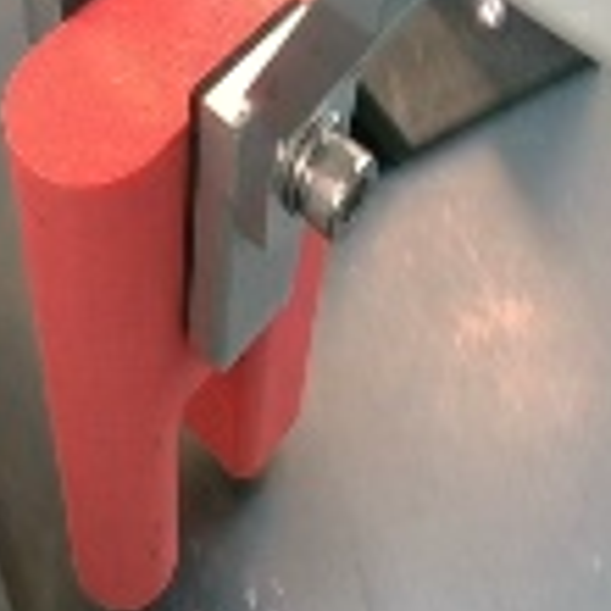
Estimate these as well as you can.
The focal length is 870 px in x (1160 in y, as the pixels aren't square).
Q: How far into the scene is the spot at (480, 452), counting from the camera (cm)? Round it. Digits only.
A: 23
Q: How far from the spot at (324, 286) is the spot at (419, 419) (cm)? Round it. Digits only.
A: 4
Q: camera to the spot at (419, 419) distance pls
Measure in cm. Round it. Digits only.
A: 23
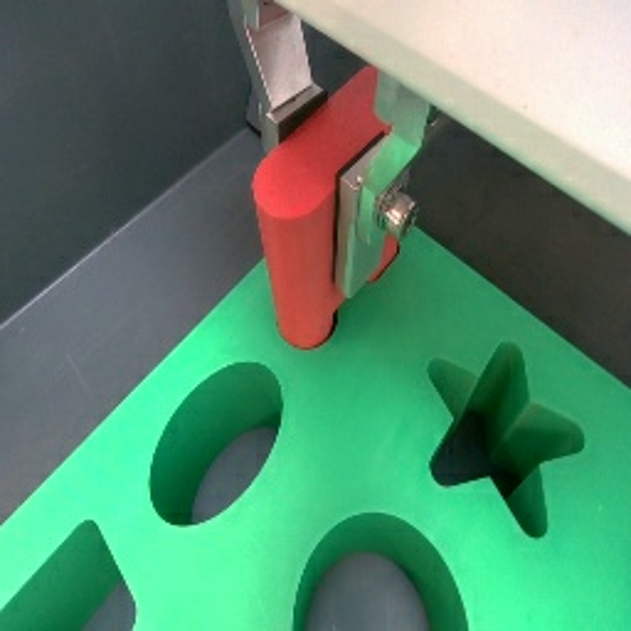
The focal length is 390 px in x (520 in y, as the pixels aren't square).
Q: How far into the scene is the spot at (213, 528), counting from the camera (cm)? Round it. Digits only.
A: 13
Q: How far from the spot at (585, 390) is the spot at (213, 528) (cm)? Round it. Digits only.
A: 14
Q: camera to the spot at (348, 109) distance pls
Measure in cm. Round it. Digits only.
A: 13
